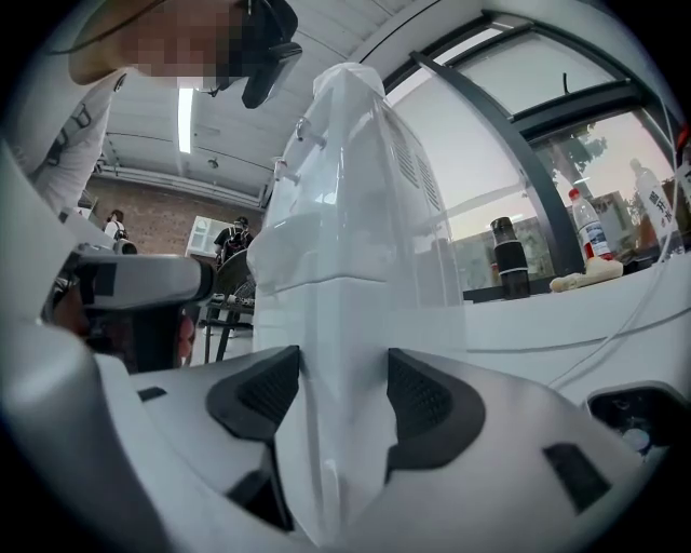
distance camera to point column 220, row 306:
0.450 m
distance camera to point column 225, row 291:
0.452 m
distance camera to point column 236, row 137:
1.856 m
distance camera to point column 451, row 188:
0.641 m
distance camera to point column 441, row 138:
0.677 m
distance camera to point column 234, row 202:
2.926 m
